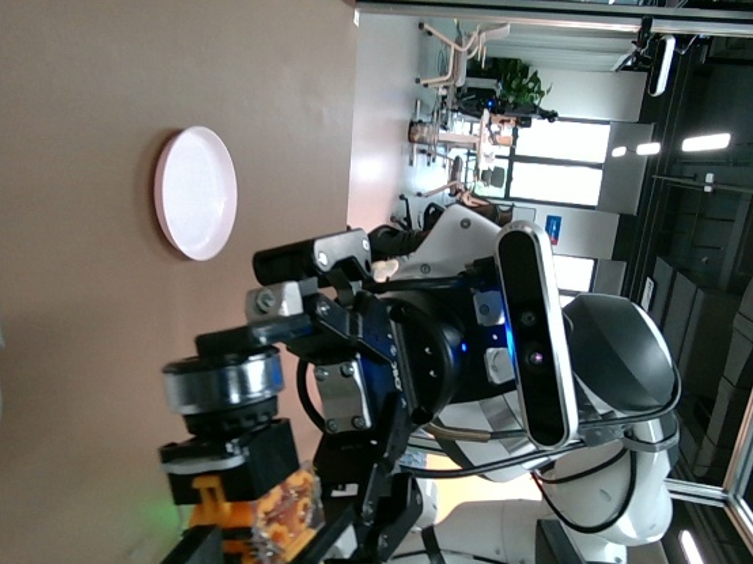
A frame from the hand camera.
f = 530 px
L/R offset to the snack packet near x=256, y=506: left: 0.029 meters
